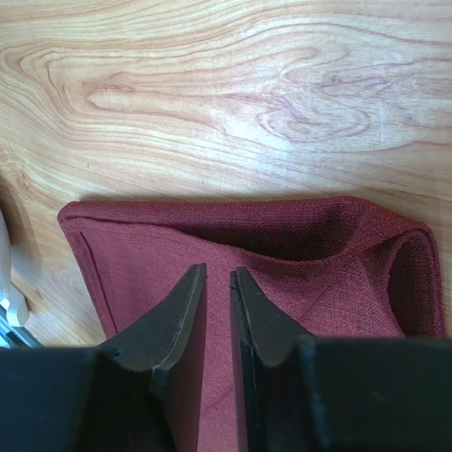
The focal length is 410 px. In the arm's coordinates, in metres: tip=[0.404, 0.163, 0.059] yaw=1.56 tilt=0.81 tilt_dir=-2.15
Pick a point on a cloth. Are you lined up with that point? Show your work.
Cloth: pixel (312, 255)
Spot straight below the gripper: (276, 233)
Gap right in the picture ≈ 0.016 m
Gap up in the picture ≈ -0.006 m
Picture right, in the arm's axes = (cos(yaw), sin(yaw)) = (cos(1.56), sin(1.56)) = (0.011, 1.000)
Picture up, in the arm's axes = (-sin(yaw), cos(yaw)) = (-1.000, 0.011)
Move = gap right × picture right + gap up × picture up = 0.016 × (0.011, 1.000) + (-0.006) × (-1.000, 0.011) = (0.006, 0.016) m
New position = tip + move = (0.404, 0.163) + (0.006, 0.016) = (0.410, 0.179) m
Length of the move = √(0.006² + 0.016²) = 0.017 m
Lined up (within 0.02 m)? 0.017 < 0.02, so yes
